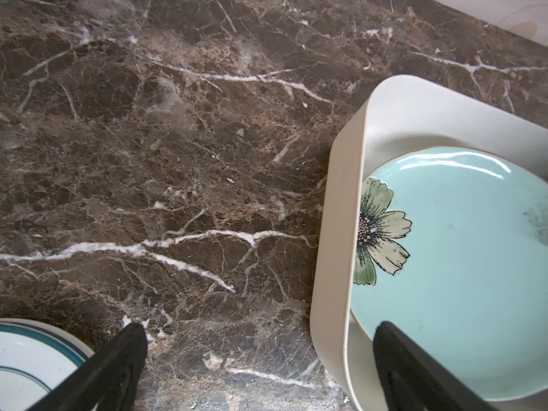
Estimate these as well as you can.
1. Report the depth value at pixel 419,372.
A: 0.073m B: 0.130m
A
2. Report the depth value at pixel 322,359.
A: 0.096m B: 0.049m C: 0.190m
C
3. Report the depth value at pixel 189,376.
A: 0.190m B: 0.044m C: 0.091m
A
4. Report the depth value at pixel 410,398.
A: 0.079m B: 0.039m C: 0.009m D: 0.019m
A
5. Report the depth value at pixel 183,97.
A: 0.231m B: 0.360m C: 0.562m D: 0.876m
A
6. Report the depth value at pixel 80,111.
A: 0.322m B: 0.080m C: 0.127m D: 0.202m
D
